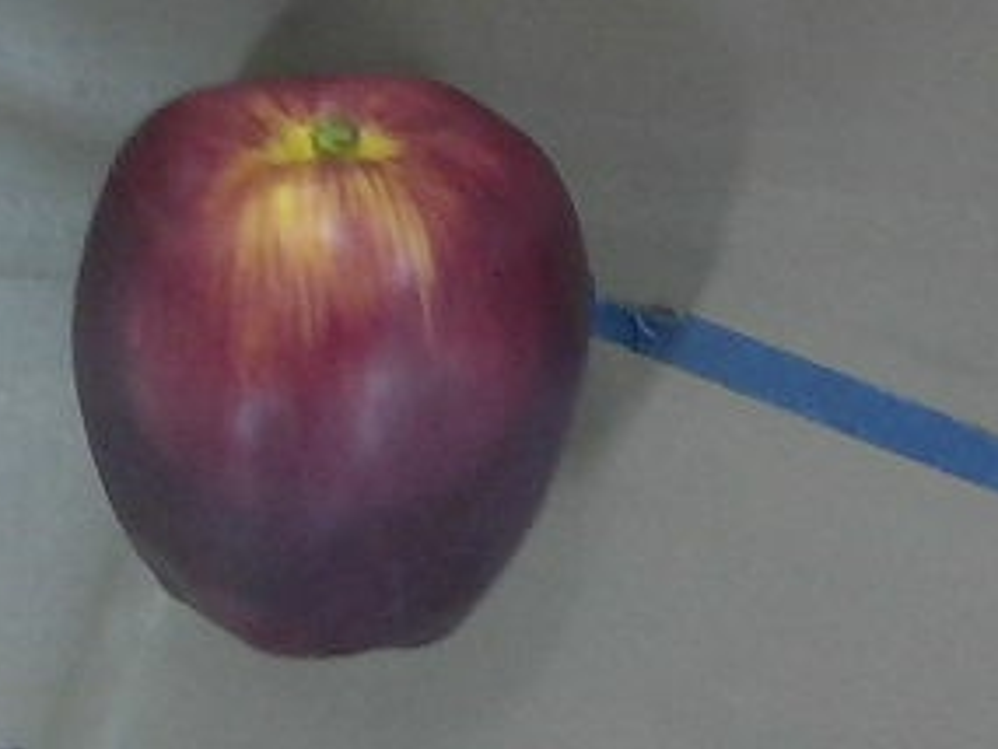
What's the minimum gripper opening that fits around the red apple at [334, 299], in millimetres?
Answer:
70
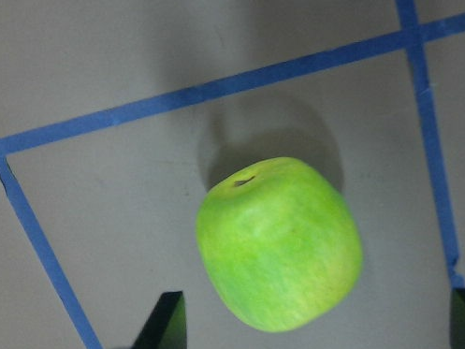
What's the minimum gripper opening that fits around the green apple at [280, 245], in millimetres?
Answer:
75
